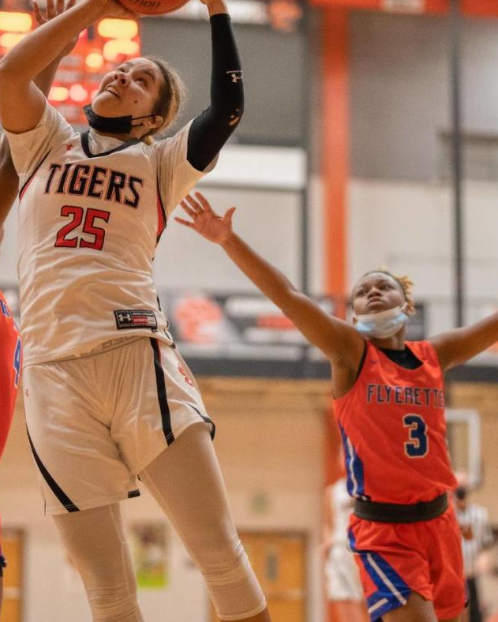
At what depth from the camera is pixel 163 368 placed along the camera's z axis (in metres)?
3.37

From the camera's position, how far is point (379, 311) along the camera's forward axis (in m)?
4.71

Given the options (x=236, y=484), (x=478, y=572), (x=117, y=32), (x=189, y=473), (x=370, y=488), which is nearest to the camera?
(x=189, y=473)

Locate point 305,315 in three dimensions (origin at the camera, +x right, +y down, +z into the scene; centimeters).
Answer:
(20, 2, 444)

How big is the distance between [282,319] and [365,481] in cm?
1280

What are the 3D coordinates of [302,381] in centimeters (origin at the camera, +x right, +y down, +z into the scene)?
(76, 100, 1760)

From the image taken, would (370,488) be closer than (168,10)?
No

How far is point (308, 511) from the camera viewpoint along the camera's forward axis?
19.0 m

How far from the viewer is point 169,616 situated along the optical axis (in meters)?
18.3

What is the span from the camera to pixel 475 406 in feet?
64.6

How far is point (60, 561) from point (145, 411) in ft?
50.4

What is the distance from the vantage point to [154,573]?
60.5ft

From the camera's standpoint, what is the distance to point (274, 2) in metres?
18.3

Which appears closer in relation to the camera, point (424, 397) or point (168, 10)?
point (168, 10)

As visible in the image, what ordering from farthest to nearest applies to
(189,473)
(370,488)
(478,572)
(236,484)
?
(236,484) > (478,572) > (370,488) > (189,473)

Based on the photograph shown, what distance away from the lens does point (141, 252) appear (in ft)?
11.4

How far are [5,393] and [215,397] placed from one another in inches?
598

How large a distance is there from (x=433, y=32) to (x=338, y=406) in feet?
54.2

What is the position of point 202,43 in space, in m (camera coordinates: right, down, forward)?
(-0.67, -3.83, 17.87)

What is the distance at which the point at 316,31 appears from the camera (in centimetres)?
1971

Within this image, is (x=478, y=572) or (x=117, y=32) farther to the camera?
(x=117, y=32)

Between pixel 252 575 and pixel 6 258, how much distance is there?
14963mm

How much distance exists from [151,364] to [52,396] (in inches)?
10.9
